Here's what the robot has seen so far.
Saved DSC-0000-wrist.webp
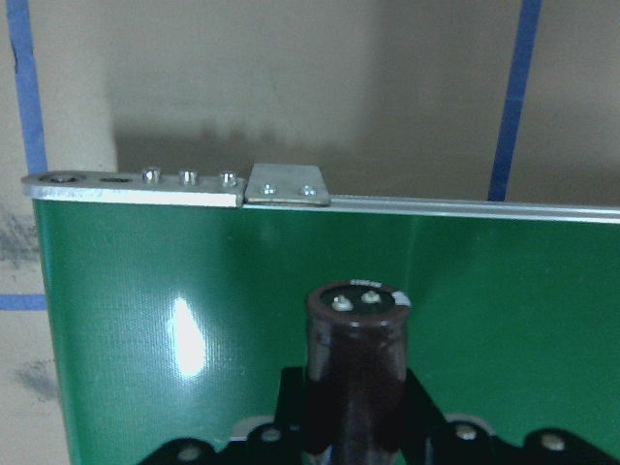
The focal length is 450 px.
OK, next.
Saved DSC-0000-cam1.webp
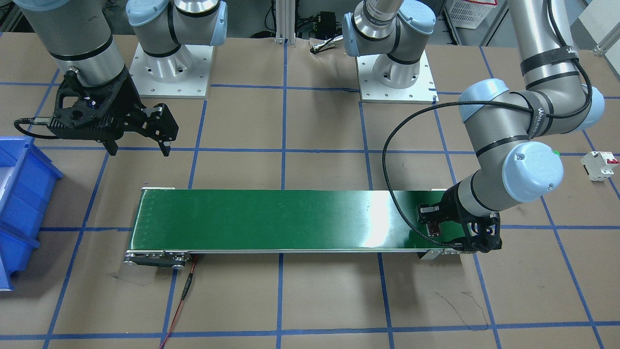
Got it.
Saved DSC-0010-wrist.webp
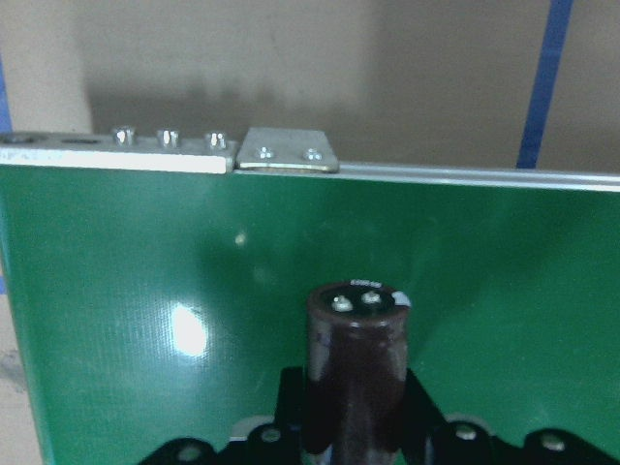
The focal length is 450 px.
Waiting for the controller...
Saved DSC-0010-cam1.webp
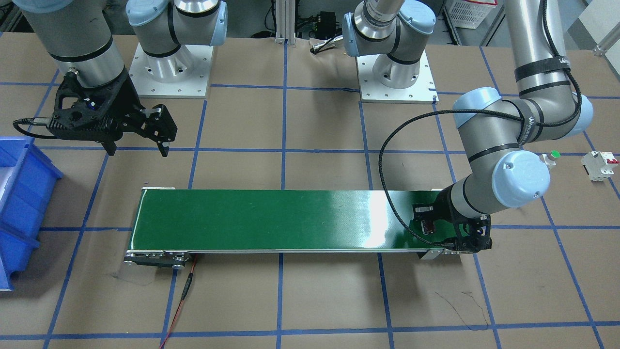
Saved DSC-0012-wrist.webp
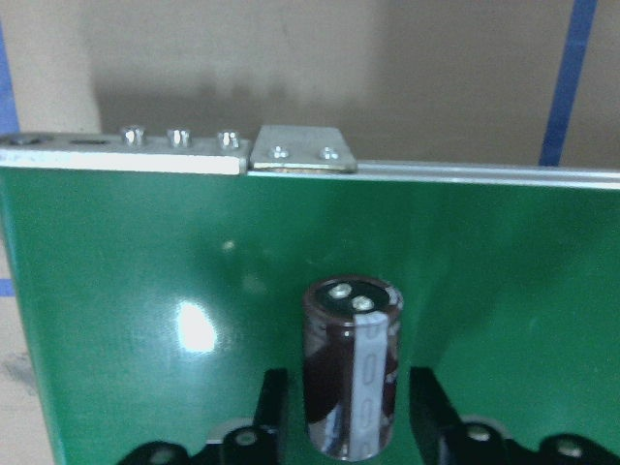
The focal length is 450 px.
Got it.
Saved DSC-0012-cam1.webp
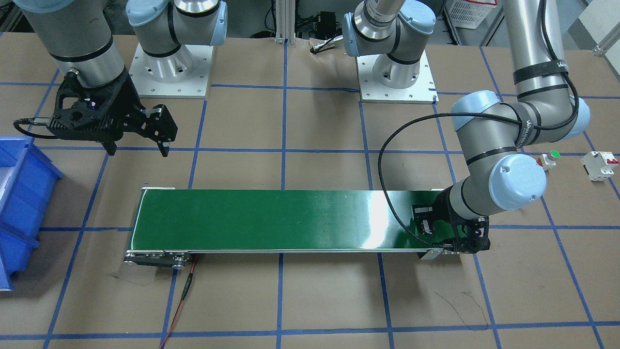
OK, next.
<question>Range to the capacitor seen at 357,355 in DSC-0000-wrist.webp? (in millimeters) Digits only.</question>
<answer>128</answer>
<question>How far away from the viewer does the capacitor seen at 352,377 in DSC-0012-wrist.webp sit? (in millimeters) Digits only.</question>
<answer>129</answer>
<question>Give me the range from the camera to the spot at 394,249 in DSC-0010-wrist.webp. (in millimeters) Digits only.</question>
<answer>157</answer>
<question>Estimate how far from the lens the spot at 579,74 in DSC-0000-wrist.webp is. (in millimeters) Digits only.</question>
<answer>233</answer>
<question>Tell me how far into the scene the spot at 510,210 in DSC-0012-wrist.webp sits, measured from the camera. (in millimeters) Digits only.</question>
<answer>146</answer>
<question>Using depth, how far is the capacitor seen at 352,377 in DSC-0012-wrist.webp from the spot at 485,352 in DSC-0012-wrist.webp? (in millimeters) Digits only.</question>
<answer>64</answer>
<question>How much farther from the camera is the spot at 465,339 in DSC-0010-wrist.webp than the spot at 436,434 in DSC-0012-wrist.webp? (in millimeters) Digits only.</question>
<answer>50</answer>
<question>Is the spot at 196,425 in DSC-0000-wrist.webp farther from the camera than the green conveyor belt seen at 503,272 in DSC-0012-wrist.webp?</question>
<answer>Yes</answer>
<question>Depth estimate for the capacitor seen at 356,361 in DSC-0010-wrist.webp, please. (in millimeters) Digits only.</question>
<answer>126</answer>
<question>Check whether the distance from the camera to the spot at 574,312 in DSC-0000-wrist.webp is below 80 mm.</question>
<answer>No</answer>
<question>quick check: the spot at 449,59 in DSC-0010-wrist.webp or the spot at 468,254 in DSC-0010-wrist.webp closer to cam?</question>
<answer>spot at 468,254 in DSC-0010-wrist.webp</answer>
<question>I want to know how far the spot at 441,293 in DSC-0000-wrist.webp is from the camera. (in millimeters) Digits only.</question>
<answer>191</answer>
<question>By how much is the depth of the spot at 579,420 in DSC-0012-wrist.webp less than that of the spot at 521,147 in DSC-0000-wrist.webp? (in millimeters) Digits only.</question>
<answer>64</answer>
